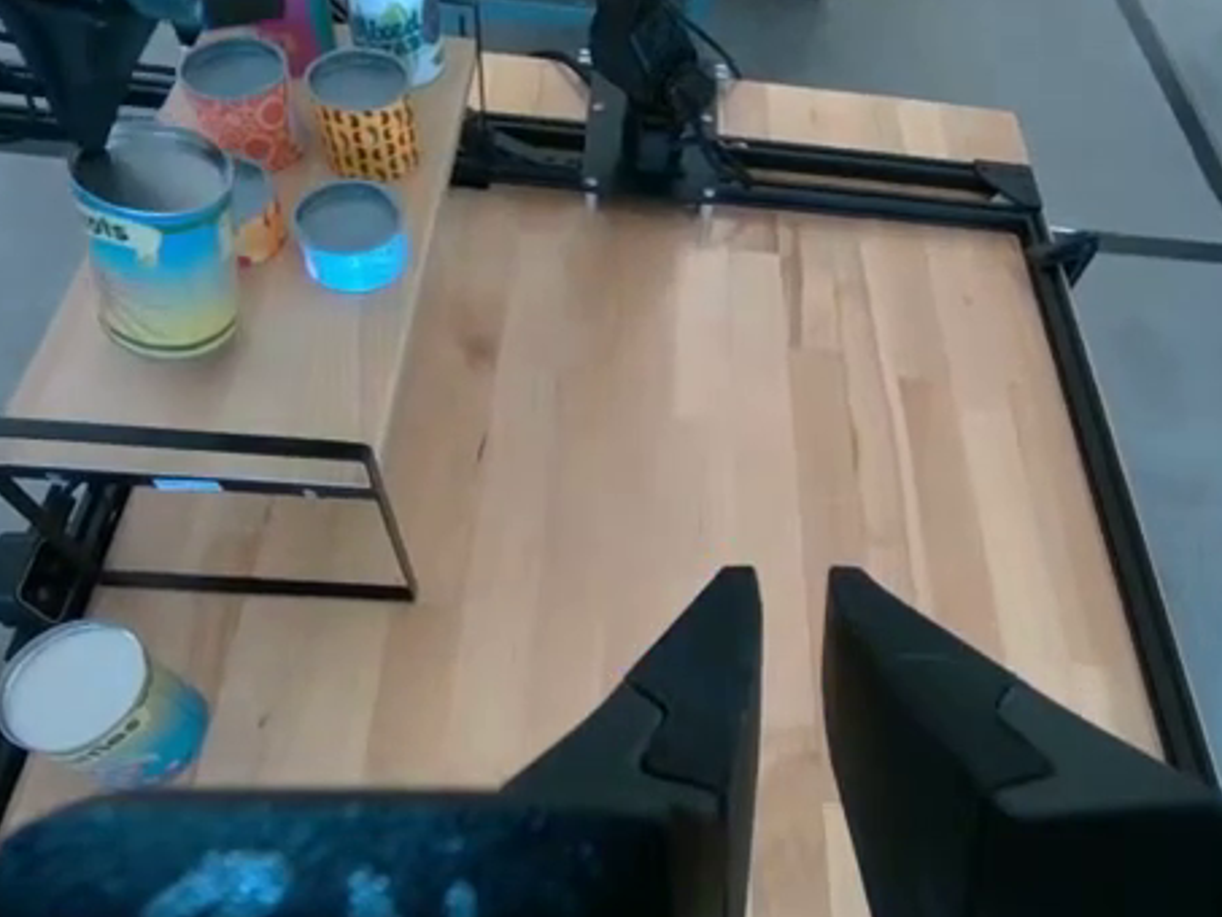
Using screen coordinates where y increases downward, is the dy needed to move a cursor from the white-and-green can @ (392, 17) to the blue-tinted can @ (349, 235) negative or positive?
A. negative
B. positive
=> B.
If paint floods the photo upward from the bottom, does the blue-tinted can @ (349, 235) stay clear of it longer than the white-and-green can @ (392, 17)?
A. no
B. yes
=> A.
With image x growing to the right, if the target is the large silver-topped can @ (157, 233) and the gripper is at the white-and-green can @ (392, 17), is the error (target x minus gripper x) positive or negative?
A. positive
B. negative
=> B.
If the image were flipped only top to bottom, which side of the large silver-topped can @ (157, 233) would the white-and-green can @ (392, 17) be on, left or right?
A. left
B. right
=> B.
